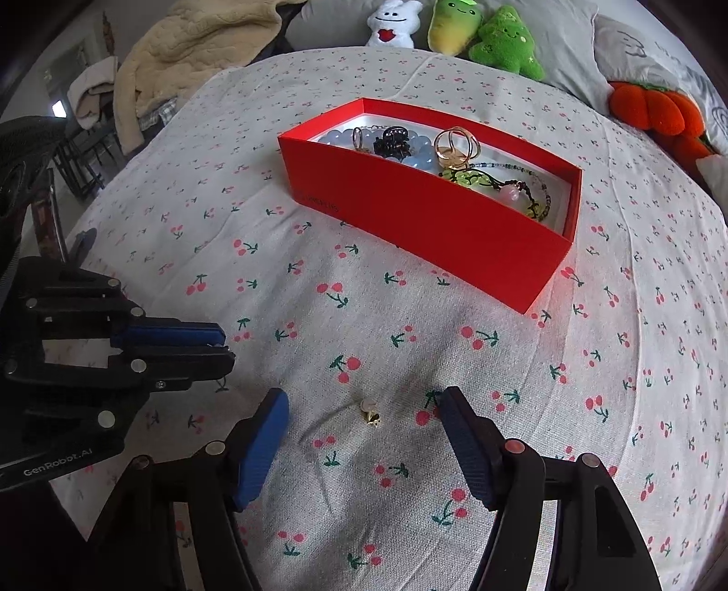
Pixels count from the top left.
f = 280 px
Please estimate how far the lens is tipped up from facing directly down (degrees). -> 34
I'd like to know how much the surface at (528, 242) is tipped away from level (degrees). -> 87
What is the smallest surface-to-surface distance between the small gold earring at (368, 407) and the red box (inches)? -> 3.1
